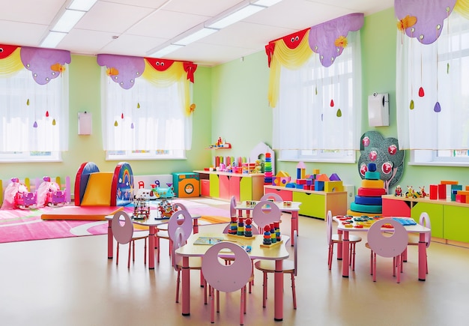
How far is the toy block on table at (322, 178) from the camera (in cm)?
831.2
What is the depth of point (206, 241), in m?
4.19
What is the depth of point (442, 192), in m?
6.38
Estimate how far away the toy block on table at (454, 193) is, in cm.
623.0
